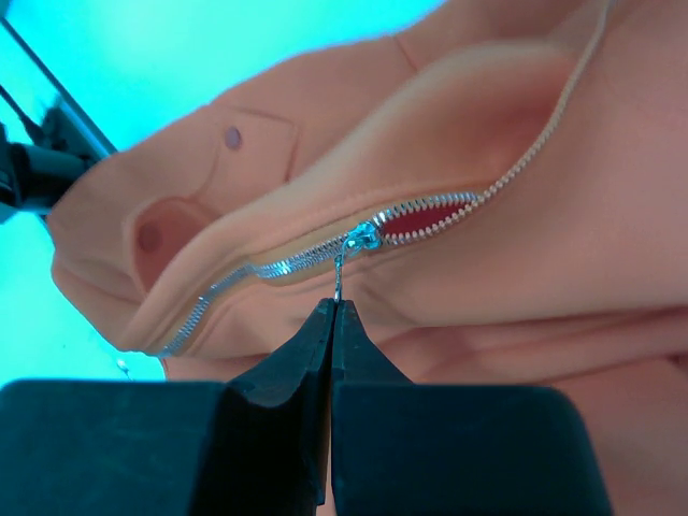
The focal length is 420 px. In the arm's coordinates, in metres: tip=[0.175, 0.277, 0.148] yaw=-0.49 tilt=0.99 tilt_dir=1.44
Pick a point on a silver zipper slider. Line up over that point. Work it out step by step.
Silver zipper slider: at (362, 237)
Going straight down, the gripper lands at: (398, 298)
Gap right in the image: about -0.002 m
Gap up in the image: about 0.027 m
Image right, in the arm's axes = (cos(yaw), sin(yaw)) = (cos(-0.49), sin(-0.49)) = (0.882, -0.471)
Image up, in the arm's axes = (-sin(yaw), cos(yaw)) = (0.471, 0.882)
Move = gap right * image right + gap up * image up = -0.002 * (0.882, -0.471) + 0.027 * (0.471, 0.882) = (0.011, 0.025) m
Goal = tip + move = (0.175, 0.277) + (0.011, 0.025) = (0.186, 0.302) m
Length of the move = sqrt(0.011^2 + 0.025^2) = 0.027 m
Lined up before the move (within 0.02 m)? 0.027 >= 0.02, so no
